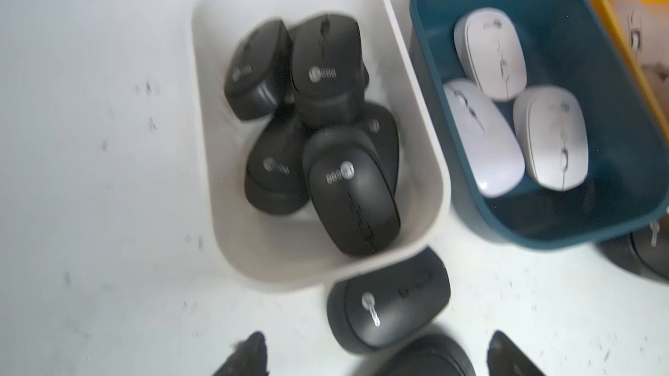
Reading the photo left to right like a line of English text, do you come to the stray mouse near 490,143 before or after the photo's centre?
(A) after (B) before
(A)
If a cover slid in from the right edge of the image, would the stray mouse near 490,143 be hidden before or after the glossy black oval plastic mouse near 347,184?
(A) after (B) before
(B)
